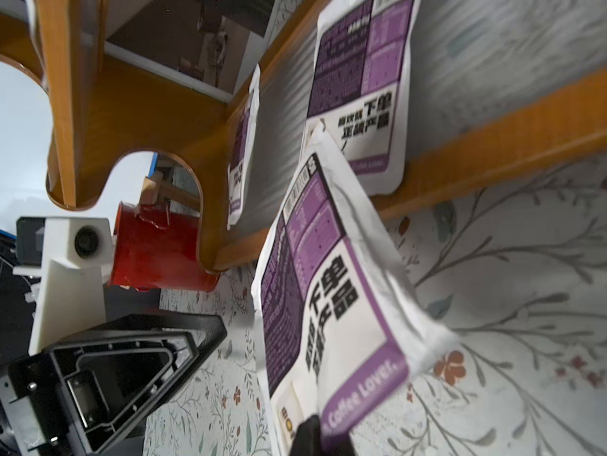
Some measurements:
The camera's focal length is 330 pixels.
How much greater is the camera distance to the spot at pixel (61,116) than to the spot at pixel (270,300)? Use cm. Roughly is fine.

4

How much greater is the camera distance to the spot at pixel (514,298) than to the spot at pixel (593,142)? Use cm. Roughly is fine.

3

How much greater is the camera distance to the spot at pixel (413,424) than to the spot at pixel (590,188)? Use cm. Roughly is fine.

4

depth from camera for the spot at pixel (576,16)
Use cm. Roughly is fine.

12

